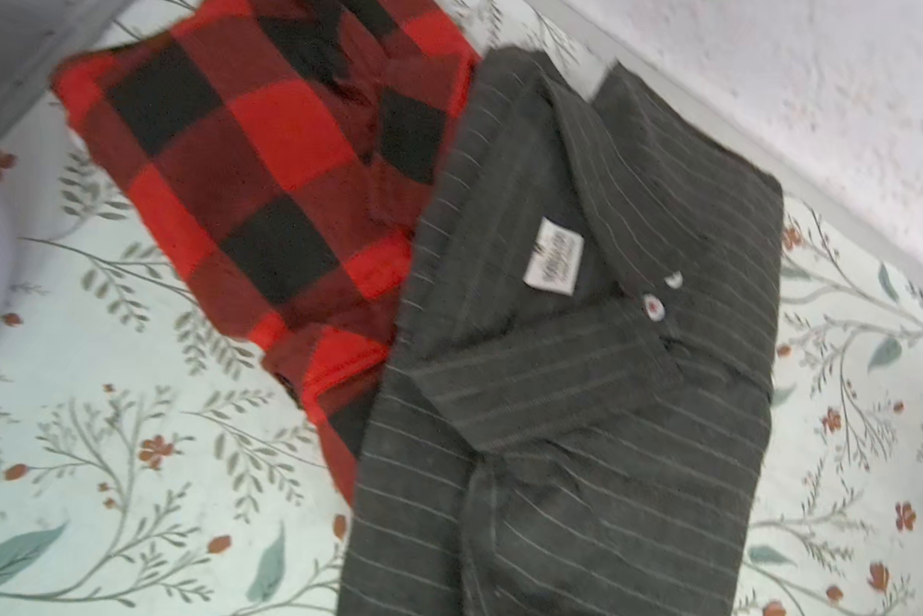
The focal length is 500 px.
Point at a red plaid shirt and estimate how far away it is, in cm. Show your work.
Pixel: (250, 161)
Endpoints: (193, 292), (467, 93)
Apparent size = √((467 − 193)² + (292 − 93)²) = 339 px
Actual size ≈ 15.5 cm
Distance from the camera = focal length × actual size ÷ apparent size = 500 × 15.5 ÷ 339 = 22.9 cm
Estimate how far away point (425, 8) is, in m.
0.266
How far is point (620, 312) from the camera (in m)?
0.224
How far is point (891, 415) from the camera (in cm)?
30.1
